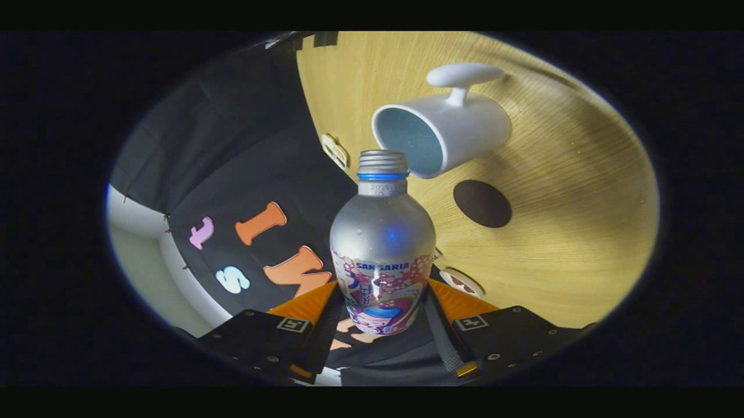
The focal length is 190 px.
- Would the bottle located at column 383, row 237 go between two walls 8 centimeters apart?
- yes
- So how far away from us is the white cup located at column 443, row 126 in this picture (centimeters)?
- 8.5 centimeters
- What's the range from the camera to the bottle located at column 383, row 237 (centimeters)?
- 9.3 centimeters
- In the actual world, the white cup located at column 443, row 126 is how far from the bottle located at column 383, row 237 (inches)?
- 2.9 inches
